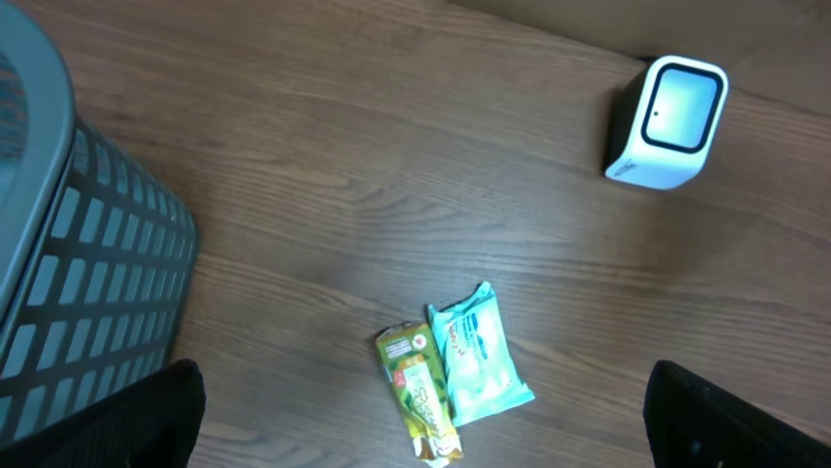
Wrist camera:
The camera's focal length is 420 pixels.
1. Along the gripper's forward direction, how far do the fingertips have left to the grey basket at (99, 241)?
The grey basket at (99, 241) is 15.5 centimeters ahead.
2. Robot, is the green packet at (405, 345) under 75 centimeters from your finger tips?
yes
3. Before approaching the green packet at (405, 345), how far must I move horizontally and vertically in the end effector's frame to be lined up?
Move 1.2 centimeters left and 20.7 centimeters down.
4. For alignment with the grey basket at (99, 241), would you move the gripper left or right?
Left, judging by the image.
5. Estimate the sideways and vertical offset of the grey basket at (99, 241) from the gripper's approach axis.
It's 19.3 centimeters left and 4.2 centimeters down.
